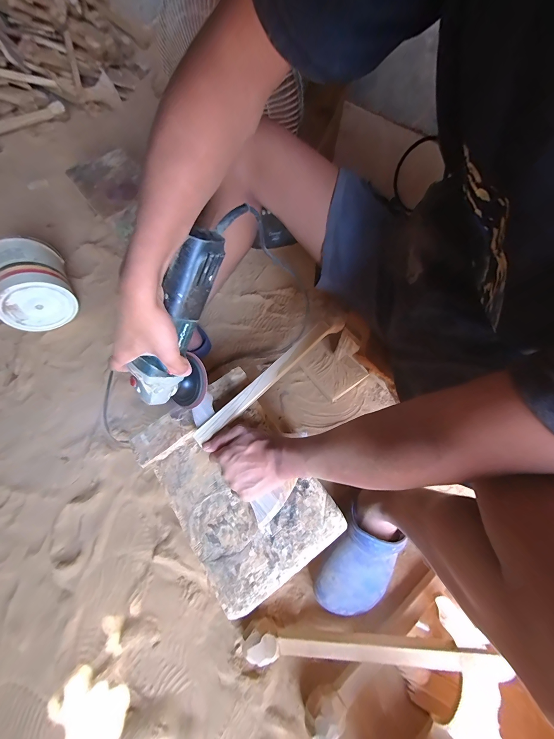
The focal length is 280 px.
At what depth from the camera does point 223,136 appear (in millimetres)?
274

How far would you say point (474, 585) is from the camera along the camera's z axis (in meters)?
0.222

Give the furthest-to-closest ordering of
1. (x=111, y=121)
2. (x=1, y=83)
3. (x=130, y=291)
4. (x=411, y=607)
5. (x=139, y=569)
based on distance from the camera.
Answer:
(x=111, y=121) > (x=1, y=83) > (x=139, y=569) > (x=411, y=607) > (x=130, y=291)

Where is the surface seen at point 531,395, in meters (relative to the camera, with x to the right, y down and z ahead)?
(0.155, 0.016, 0.172)

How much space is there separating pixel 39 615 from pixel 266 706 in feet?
1.436

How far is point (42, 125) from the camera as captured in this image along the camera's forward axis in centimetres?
122.1

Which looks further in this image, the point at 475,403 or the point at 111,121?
the point at 111,121

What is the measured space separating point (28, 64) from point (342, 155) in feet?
4.822

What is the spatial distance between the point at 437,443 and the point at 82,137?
183.3 centimetres

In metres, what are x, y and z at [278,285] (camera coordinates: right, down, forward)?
(0.006, -0.259, 0.871)

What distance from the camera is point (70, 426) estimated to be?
696 millimetres

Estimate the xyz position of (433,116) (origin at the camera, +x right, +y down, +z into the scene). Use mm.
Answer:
(301, -486, 545)

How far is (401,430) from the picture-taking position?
258mm

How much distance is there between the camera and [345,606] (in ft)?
1.532

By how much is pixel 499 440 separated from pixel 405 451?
0.070 metres

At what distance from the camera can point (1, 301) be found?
70.8 cm

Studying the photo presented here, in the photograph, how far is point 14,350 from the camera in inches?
31.72

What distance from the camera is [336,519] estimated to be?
0.425m

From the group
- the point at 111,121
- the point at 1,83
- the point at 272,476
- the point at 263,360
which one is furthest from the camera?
the point at 111,121

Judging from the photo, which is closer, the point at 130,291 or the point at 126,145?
the point at 130,291

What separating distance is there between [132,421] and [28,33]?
1781mm

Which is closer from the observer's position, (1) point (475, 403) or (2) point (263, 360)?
(1) point (475, 403)

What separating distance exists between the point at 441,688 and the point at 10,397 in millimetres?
1074
